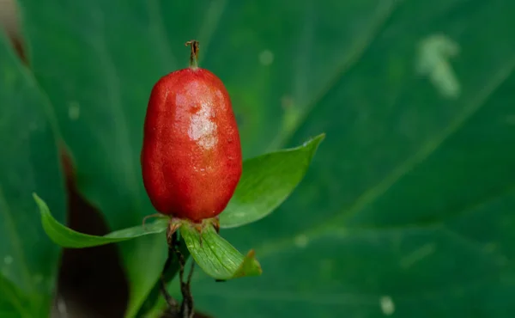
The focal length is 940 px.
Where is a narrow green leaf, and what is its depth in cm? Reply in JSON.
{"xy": [88, 240], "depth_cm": 11.0}
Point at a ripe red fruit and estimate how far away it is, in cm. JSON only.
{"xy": [190, 144], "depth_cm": 11.0}
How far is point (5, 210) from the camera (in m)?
0.154
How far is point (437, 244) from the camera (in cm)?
16.5
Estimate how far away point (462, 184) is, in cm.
16.5
